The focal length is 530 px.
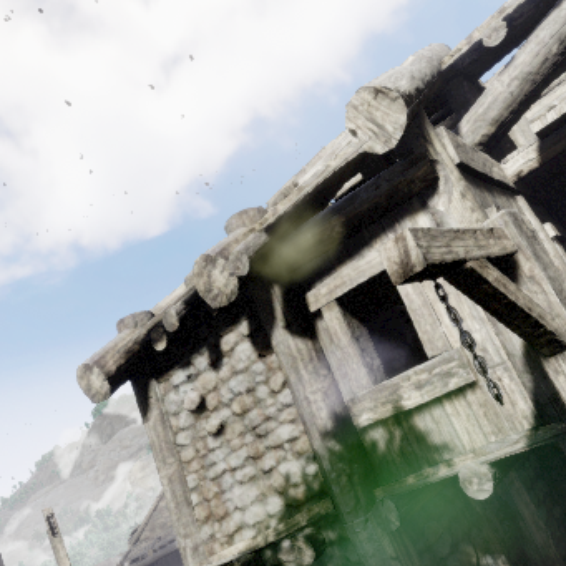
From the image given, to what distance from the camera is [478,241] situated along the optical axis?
2.83 m

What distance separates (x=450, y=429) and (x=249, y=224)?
3072mm

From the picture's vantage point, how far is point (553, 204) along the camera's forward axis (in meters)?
8.45

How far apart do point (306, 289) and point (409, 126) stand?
2.02m

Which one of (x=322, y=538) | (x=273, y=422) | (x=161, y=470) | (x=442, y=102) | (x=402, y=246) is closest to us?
(x=402, y=246)

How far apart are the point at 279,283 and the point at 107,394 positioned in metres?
2.73

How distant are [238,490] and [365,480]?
181 cm

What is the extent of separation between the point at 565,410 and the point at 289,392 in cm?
280

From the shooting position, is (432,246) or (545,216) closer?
(432,246)

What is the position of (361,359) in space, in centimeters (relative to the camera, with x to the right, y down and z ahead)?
(81, 80, 540)

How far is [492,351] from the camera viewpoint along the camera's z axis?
15.0 feet

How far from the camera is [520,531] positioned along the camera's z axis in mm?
7282

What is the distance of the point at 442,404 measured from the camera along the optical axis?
4.85 m

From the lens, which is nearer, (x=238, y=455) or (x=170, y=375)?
(x=238, y=455)

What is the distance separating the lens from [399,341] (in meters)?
12.7

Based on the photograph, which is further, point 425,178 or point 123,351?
point 123,351

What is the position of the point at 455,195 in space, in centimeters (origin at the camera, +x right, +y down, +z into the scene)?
(157, -79, 475)

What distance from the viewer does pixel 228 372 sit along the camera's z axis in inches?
254

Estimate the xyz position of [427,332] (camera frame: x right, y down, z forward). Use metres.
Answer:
(1.37, 0.48, 4.91)

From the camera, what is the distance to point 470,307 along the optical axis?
4.69 metres

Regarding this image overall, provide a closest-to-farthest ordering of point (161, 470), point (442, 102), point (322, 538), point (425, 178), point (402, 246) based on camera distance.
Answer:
point (402, 246), point (425, 178), point (322, 538), point (161, 470), point (442, 102)

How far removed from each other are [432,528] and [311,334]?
245cm

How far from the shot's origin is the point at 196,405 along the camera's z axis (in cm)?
664
